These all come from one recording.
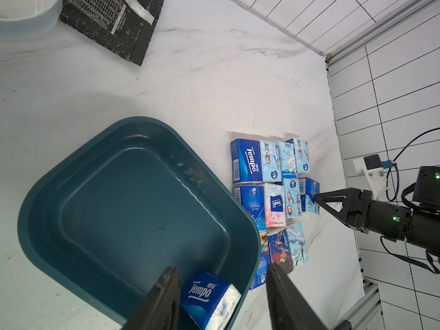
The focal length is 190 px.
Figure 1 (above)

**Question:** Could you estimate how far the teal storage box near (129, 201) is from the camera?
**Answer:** ~23.8 cm.

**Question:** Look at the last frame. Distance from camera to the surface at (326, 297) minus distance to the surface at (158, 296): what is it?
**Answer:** ~37.5 cm.

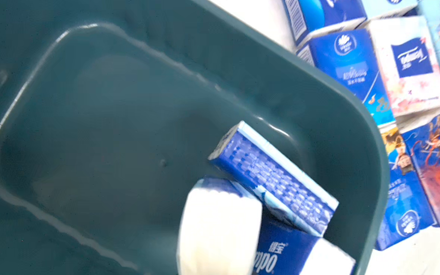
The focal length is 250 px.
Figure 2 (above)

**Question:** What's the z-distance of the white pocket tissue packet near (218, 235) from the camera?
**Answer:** ~8.0 cm.

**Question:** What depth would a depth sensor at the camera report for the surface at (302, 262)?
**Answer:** ~11.9 cm.

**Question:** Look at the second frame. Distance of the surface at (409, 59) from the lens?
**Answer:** ~19.6 cm.

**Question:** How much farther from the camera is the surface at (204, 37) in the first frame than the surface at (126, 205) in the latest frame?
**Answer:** 18.7 cm.

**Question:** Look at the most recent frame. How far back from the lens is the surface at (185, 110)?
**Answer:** ~18.5 cm.

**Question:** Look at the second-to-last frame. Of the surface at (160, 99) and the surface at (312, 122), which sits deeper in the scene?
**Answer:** The surface at (312, 122).

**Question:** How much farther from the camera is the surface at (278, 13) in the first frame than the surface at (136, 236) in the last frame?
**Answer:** 33.9 cm.

